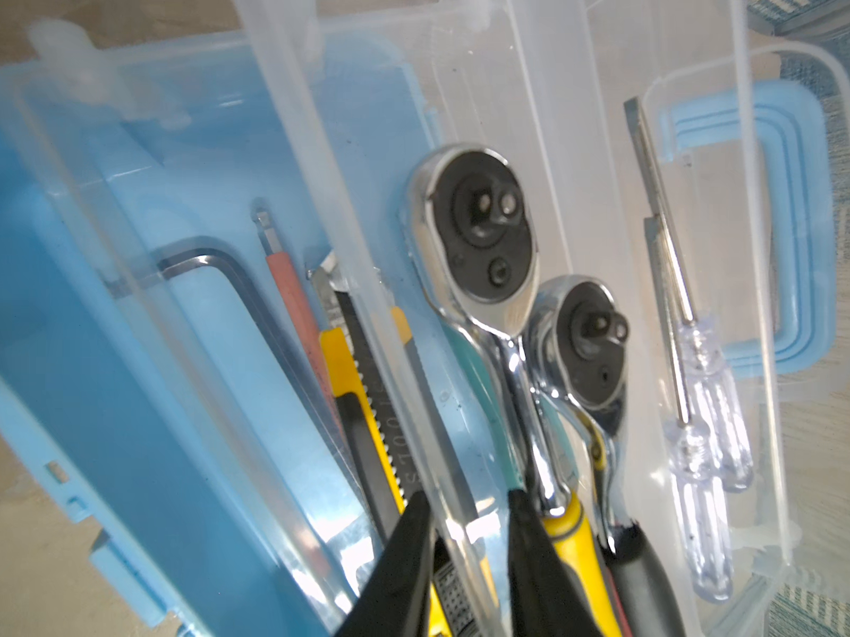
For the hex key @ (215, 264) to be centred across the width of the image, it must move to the right.
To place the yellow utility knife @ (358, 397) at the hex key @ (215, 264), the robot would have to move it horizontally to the left in the image.
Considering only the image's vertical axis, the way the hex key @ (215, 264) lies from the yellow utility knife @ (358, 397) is up.
